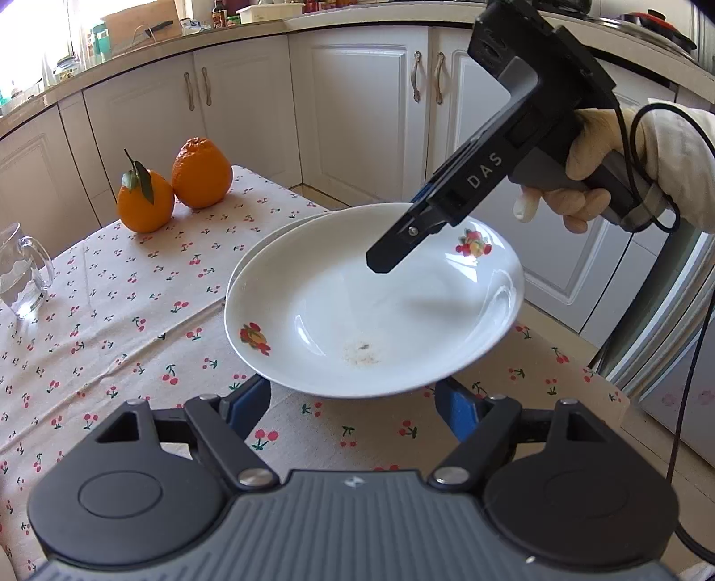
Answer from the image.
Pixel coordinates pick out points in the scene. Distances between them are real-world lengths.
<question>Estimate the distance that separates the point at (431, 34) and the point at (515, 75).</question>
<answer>From the point at (431, 34) to the point at (515, 75) it is 68.9 centimeters.</answer>
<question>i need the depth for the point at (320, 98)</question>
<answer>The z-distance from the camera to the point at (320, 98) is 103.0 centimeters.</answer>
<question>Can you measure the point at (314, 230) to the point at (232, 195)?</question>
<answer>The distance separating the point at (314, 230) and the point at (232, 195) is roughly 24.7 centimeters.</answer>
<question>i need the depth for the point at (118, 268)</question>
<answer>The camera sees the point at (118, 268) at a depth of 31.2 centimeters.</answer>
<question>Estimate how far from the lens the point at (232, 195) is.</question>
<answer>Measured from the camera, the point at (232, 195) is 41.8 centimeters away.</answer>
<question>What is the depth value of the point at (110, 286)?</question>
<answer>Along the camera's viewing axis, the point at (110, 286) is 29.0 centimeters out.</answer>
